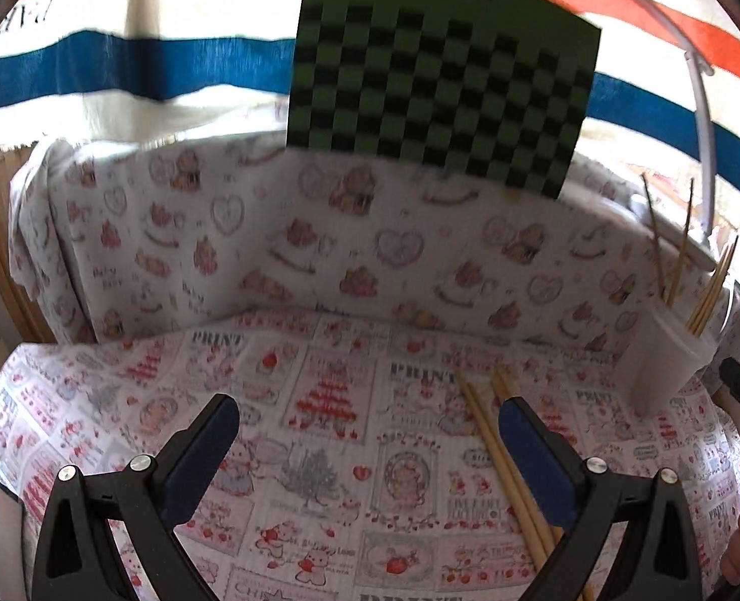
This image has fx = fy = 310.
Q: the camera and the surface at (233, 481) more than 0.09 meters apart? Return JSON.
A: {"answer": true}
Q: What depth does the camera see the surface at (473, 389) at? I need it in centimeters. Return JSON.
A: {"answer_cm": 21.9}
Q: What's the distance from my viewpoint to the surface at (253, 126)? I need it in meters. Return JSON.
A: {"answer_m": 0.201}
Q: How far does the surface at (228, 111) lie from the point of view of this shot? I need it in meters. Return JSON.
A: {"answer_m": 0.207}
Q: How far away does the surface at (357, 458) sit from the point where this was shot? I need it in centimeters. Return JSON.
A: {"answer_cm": 16.6}
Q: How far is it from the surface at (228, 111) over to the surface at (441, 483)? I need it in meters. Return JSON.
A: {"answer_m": 0.320}
